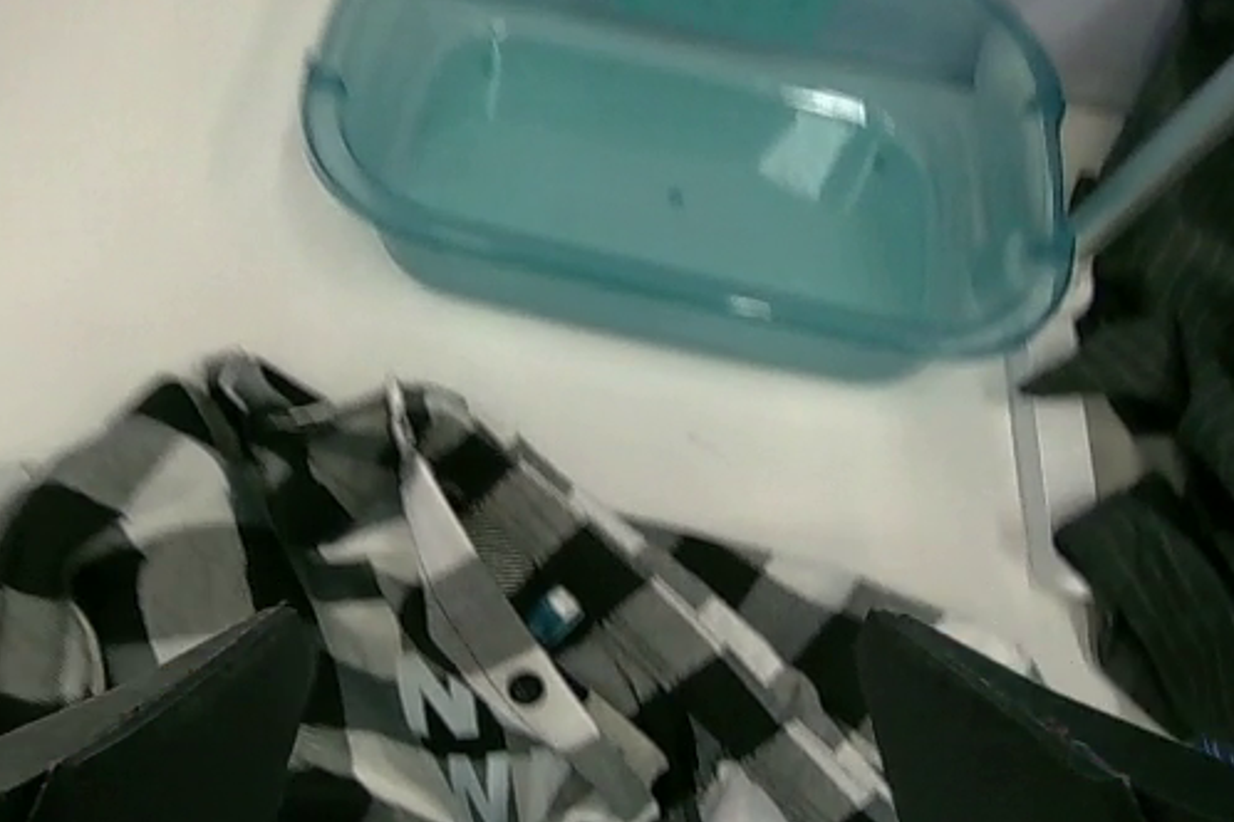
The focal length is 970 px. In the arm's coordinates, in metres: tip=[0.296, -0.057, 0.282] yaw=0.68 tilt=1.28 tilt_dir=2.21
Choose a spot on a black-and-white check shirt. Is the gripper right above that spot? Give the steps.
Black-and-white check shirt: at (548, 729)
Spot straight below the gripper: (488, 817)
Error right in the picture ≈ 0.014 m
Error up in the picture ≈ 0.020 m
Picture right, in the arm's axes = (cos(yaw), sin(yaw)) = (cos(0.68), sin(0.68)) = (0.778, 0.629)
Picture up, in the arm's axes = (-sin(yaw), cos(yaw)) = (-0.629, 0.778)
Move = error right * picture right + error up * picture up = 0.014 * (0.778, 0.629) + 0.020 * (-0.629, 0.778) = (-0.002, 0.024) m
Goal = tip + move = (0.296, -0.057) + (-0.002, 0.024) = (0.294, -0.033) m
Length of the move = sqrt((-0.002)^2 + 0.024^2) = 0.024 m
Lined up (within 0.02 m)? 0.024 >= 0.02, so no
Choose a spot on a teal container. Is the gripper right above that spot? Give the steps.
Teal container: at (363, 137)
Spot straight below the gripper: (488, 817)
Error right in the picture ≈ -0.080 m
Error up in the picture ≈ 0.304 m
Picture right, in the arm's axes = (cos(yaw), sin(yaw)) = (cos(0.68), sin(0.68)) = (0.778, 0.629)
Picture up, in the arm's axes = (-sin(yaw), cos(yaw)) = (-0.629, 0.778)
Move = error right * picture right + error up * picture up = -0.080 * (0.778, 0.629) + 0.304 * (-0.629, 0.778) = (-0.253, 0.186) m
Goal = tip + move = (0.296, -0.057) + (-0.253, 0.186) = (0.043, 0.129) m
Length of the move = sqrt((-0.253)^2 + 0.186^2) = 0.314 m
Lined up (within 0.02 m)? 0.314 >= 0.02, so no
